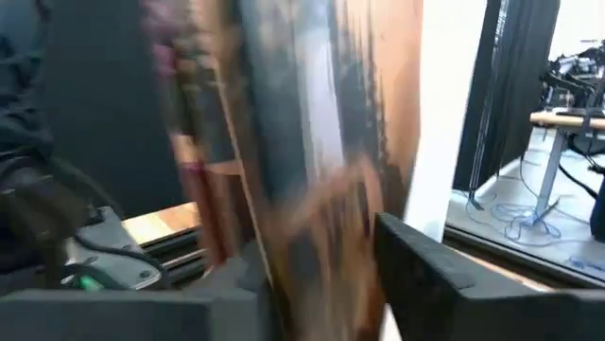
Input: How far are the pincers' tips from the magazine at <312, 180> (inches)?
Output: 1.5
